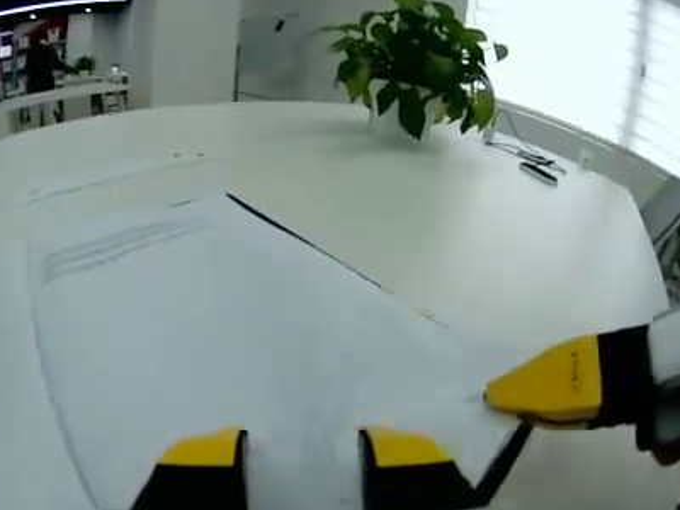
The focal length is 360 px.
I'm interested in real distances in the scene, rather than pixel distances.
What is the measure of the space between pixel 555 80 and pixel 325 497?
2.405 m

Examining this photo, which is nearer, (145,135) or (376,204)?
(376,204)

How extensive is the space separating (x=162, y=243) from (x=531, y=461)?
0.841ft

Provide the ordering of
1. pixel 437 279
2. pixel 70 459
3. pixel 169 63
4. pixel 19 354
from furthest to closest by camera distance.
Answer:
pixel 169 63 > pixel 437 279 > pixel 19 354 > pixel 70 459

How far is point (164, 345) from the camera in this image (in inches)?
5.85

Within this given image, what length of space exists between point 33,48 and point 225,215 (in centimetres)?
452.5

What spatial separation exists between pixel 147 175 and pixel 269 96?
3164 millimetres

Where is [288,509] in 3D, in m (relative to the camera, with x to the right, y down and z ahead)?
(-0.015, 0.084, 0.096)

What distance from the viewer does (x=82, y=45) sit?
427.1 centimetres

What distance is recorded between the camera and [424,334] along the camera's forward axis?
18.6cm

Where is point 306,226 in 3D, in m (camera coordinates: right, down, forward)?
(-0.028, -0.024, 0.304)

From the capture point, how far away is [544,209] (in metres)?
0.500

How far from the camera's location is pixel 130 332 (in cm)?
15.1

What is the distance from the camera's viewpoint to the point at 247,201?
33.3 cm

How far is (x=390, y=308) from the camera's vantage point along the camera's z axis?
202mm

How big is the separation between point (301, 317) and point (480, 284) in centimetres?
15.2

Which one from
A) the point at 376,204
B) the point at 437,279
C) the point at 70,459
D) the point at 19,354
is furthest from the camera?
the point at 376,204

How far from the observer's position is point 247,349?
0.158 m

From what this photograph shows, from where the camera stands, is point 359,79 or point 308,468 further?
point 359,79

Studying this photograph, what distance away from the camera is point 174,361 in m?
0.142

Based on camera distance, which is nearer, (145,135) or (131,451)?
(131,451)

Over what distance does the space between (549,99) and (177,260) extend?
7.669 feet

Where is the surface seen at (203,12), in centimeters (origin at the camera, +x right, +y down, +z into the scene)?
(-98.4, -186.9, 212.9)
